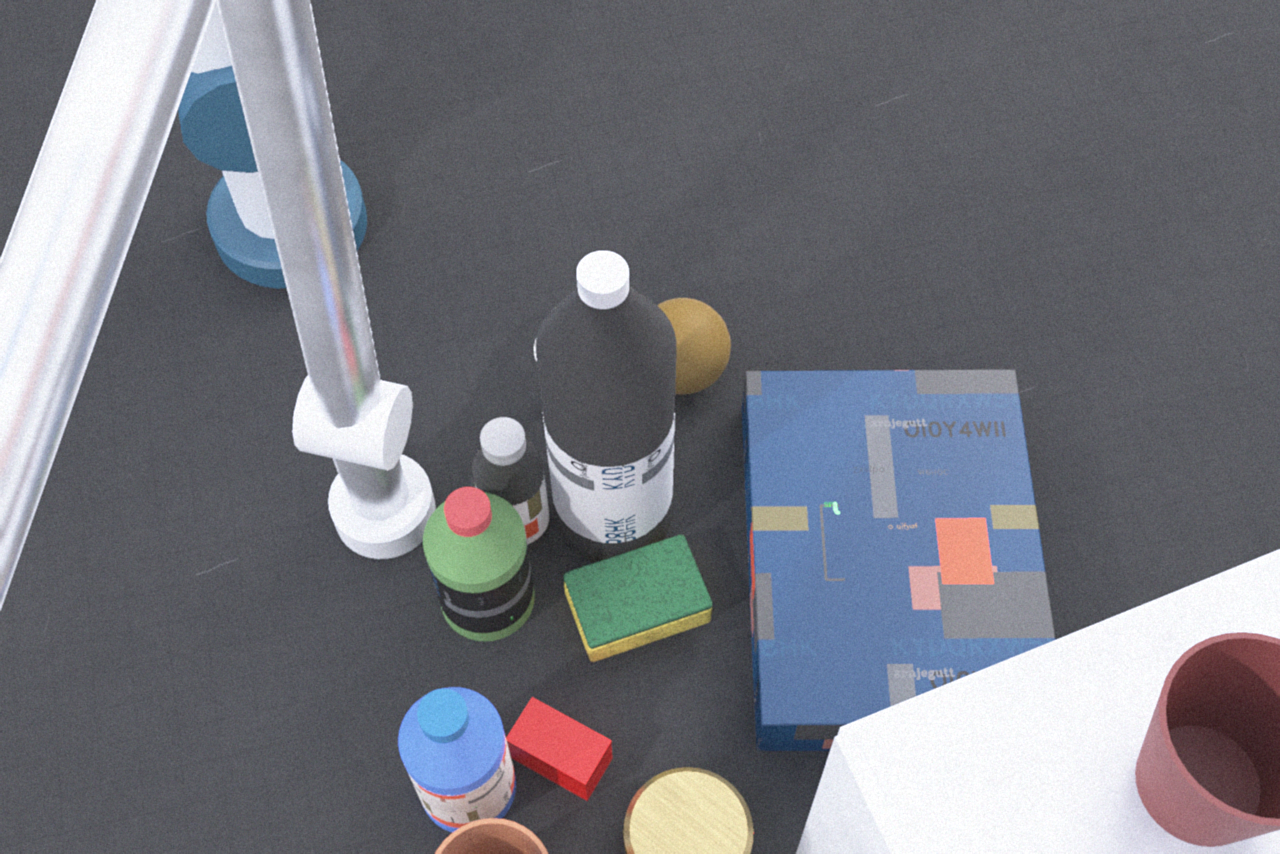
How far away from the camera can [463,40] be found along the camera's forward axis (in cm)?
138.8

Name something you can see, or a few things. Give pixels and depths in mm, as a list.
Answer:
- bottle [480,564]: 1006 mm

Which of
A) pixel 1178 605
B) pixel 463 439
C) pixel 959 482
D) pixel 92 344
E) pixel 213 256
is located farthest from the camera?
pixel 213 256

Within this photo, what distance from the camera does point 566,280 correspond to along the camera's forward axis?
4.120ft

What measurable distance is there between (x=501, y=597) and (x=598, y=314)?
247 millimetres

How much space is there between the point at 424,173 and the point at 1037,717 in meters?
0.76

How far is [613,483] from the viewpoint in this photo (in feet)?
3.32

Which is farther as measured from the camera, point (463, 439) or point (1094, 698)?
point (463, 439)

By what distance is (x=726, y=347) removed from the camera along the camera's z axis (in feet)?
3.81

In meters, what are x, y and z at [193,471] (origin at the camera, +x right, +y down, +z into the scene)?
(-0.342, 0.034, 1.169)

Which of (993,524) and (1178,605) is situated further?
(993,524)

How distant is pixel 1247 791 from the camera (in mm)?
737

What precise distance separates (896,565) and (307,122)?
514 mm

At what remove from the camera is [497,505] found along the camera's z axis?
1.02 m

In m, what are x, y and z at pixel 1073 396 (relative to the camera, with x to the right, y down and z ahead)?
(0.341, -0.024, 1.198)

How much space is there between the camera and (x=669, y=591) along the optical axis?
1.08 metres

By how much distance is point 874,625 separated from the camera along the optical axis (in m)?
1.04

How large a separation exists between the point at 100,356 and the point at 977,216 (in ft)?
2.39
